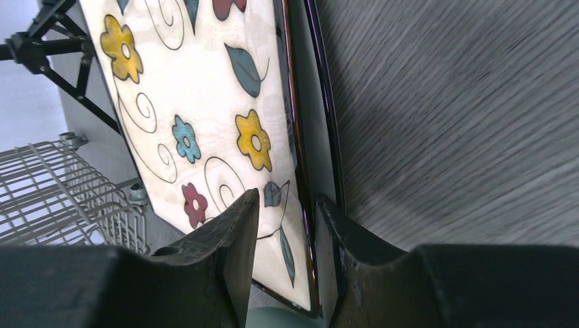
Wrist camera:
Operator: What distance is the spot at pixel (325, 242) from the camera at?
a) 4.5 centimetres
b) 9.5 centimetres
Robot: b
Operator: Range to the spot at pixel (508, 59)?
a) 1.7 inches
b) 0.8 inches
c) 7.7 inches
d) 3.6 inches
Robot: d
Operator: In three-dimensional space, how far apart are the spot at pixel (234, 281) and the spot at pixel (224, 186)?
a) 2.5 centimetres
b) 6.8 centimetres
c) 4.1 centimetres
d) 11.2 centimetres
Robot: d
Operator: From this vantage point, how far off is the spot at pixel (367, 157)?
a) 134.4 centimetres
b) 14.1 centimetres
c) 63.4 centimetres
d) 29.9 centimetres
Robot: b
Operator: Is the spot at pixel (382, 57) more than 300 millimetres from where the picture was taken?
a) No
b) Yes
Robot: a
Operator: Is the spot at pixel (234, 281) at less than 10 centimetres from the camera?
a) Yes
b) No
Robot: a
